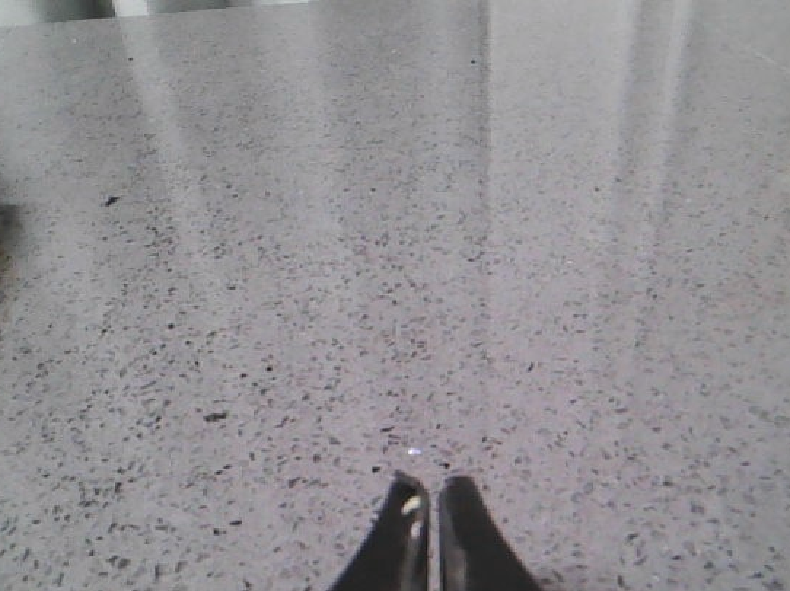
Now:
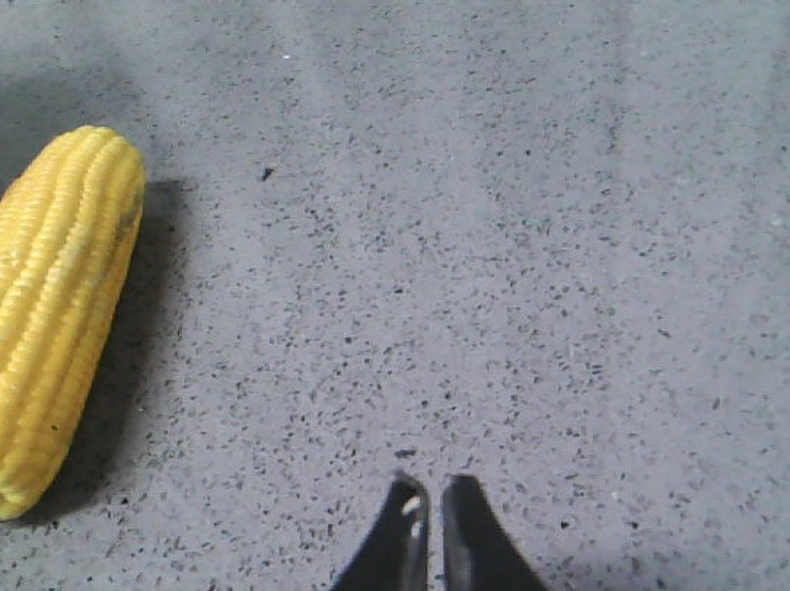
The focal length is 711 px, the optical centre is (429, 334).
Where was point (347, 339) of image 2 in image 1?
[169, 326]
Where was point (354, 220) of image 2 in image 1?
[196, 235]
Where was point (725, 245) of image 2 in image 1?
[545, 253]
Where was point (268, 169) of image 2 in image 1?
[114, 197]
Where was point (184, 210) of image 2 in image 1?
[16, 227]
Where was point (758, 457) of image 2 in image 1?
[567, 407]
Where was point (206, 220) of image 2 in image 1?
[38, 235]
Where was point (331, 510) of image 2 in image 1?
[123, 469]
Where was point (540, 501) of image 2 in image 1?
[352, 450]
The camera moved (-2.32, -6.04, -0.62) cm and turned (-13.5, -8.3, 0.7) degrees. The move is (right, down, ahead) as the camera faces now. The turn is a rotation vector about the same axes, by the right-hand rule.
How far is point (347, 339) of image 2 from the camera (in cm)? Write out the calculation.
Match in image 1: (169, 326)
Lens distortion: small
Without the rotation = (169, 326) rotated by (13.5, 8.3, -0.7) degrees = (274, 161)
Disparity in y = 161 - 339 = -178 px
Pixels from centre = 161 - 334 = -173 px
Depth = (focal length * move down - pixels from centre * move ahead) / disparity = (711 * (-6.04) - (-173) * (-0.62)) / (-178) = (-4294.44 - 107.26) / (-178) = -4401.7 / (-178) = 24.7 cm
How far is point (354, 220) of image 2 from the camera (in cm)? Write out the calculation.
Match in image 1: (196, 235)
Lens distortion: small
Without the rotation = (196, 235) rotated by (13.5, 8.3, -0.7) degrees = (293, 64)
Disparity in y = 64 - 220 = -156 px
Pixels from centre = 64 - 334 = -270 px
Depth = (focal length * move down - pixels from centre * move ahead) / disparity = (711 * (-6.04) - (-270) * (-0.62)) / (-156) = (-4294.44 - 167.4) / (-156) = -4461.84 / (-156) = 28.6 cm
